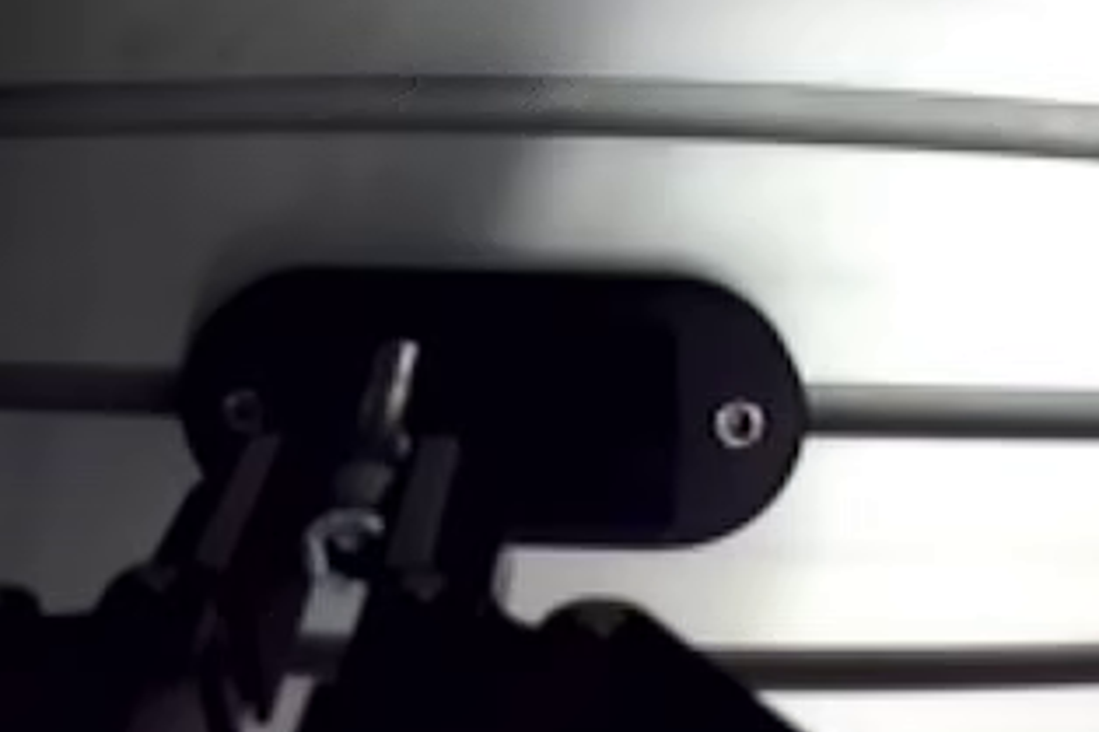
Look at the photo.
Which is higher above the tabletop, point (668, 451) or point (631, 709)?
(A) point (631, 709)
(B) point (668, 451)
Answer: (A) point (631, 709)
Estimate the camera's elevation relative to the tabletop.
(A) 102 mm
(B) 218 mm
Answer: (B) 218 mm
